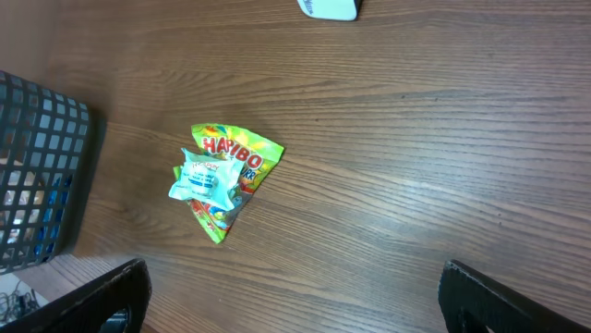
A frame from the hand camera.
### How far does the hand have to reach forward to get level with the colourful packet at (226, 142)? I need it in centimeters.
34.8 cm

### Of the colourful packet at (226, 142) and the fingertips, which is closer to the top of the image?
the colourful packet at (226, 142)

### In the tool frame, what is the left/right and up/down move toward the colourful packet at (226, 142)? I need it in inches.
4.0 in left; 3.3 in down

